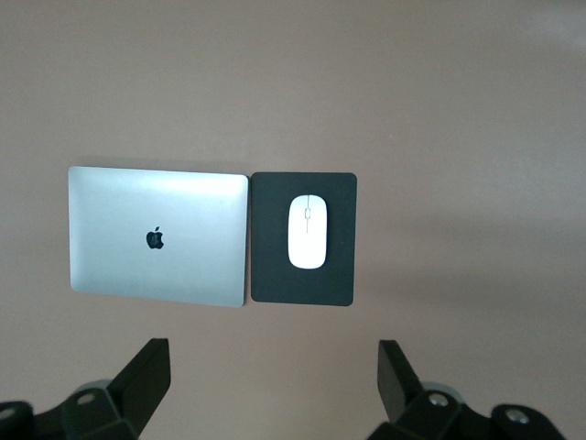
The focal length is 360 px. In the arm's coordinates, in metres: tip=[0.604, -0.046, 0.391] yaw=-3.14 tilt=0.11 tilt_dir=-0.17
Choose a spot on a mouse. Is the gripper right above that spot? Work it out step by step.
Mouse: pixel (308, 210)
Going straight down, the gripper lands at: (316, 247)
Error right in the picture ≈ -0.011 m
Error up in the picture ≈ 0.056 m
Picture right, in the arm's axes = (cos(yaw), sin(yaw)) = (cos(-3.14), sin(-3.14)) = (-1.000, -0.002)
Picture up, in the arm's axes = (-sin(yaw), cos(yaw)) = (0.002, -1.000)
Move = error right × picture right + error up × picture up = -0.011 × (-1.000, -0.002) + 0.056 × (0.002, -1.000) = (0.011, -0.056) m
Target = tip + move = (0.604, -0.046) + (0.011, -0.056) = (0.615, -0.102) m
Length of the move = √(0.011² + (-0.056)²) = 0.057 m
Lined up (within 0.02 m)? 0.057 ≥ 0.02, so no
